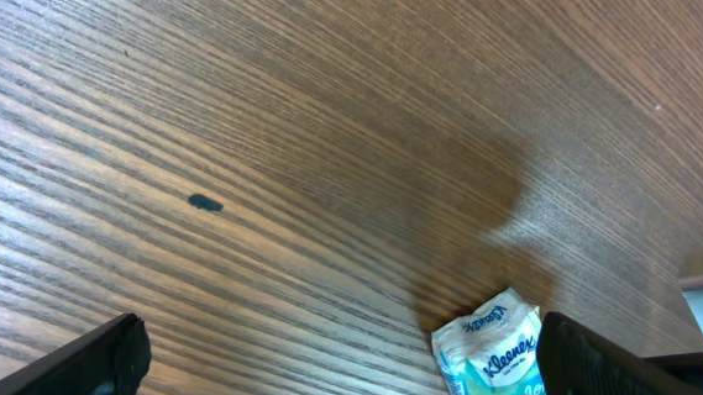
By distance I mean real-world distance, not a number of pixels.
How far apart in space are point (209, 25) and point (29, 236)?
0.325 feet

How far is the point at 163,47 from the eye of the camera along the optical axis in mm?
136

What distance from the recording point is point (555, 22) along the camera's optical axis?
0.18m

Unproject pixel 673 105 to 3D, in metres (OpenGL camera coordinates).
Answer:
(0.174, 0.050, -0.217)

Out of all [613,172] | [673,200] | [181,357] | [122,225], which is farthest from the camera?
[673,200]

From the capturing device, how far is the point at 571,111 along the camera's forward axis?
197 mm

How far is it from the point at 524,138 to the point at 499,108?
0.02 m

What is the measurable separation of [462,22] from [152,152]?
0.440ft

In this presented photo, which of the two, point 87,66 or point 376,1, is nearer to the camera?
point 87,66

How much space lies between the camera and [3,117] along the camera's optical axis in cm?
12.7

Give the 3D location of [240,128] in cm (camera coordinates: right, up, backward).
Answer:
(-4.2, 2.6, -15.2)

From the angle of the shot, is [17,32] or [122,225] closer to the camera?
[17,32]

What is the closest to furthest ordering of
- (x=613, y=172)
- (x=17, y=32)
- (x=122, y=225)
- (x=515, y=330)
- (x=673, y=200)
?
(x=17, y=32) → (x=122, y=225) → (x=515, y=330) → (x=613, y=172) → (x=673, y=200)

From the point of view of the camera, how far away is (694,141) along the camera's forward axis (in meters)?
0.23

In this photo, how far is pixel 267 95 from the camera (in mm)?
151

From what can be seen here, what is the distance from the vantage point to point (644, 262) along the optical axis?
0.805 ft

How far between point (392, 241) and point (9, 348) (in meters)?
0.16

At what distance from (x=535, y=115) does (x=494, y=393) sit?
13.5 cm

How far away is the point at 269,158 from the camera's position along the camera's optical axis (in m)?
0.16

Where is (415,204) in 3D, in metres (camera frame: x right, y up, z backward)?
(0.029, -0.003, -0.185)

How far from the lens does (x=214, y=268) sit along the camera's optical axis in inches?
6.45

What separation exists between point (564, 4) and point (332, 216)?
0.462 feet
